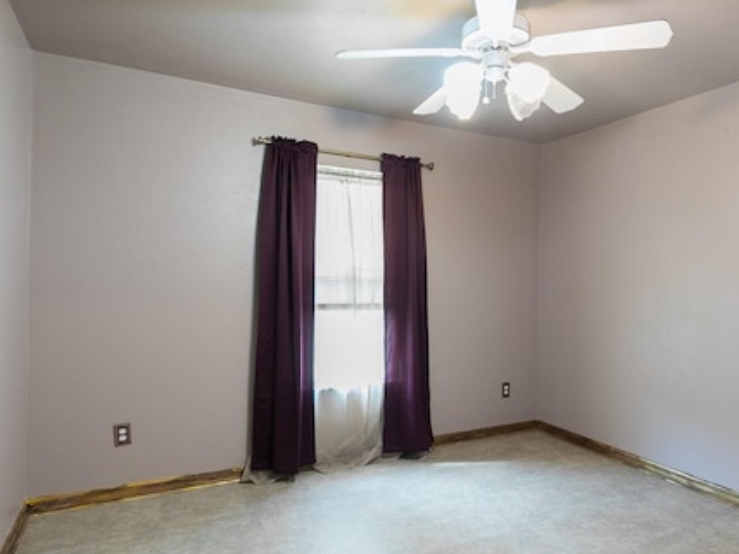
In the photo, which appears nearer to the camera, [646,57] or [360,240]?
[646,57]

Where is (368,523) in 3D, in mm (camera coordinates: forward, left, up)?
(2593, -7, -1233)

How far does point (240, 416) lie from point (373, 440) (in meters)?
0.90

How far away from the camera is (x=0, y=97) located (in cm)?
218

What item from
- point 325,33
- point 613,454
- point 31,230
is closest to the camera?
point 325,33

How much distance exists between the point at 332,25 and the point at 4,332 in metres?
1.91

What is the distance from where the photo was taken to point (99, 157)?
116 inches

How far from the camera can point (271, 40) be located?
249 centimetres

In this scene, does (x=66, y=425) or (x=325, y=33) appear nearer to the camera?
(x=325, y=33)

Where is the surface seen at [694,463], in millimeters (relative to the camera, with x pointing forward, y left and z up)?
(2893, -1951, -1115)

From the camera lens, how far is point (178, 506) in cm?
286

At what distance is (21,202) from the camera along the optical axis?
2.65m

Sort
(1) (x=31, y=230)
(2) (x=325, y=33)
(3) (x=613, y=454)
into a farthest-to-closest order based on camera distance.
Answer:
(3) (x=613, y=454)
(1) (x=31, y=230)
(2) (x=325, y=33)

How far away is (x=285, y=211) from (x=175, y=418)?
1365mm

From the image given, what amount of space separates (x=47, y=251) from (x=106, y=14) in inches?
48.6

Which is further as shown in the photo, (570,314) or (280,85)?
(570,314)

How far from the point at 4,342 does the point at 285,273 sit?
1.38 metres

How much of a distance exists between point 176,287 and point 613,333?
113 inches

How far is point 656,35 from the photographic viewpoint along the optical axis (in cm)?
155

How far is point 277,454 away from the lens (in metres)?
3.16

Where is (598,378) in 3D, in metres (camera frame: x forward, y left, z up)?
(3.59, -1.67, -0.74)

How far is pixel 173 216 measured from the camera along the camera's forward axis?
3.08 meters

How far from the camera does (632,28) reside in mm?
1538
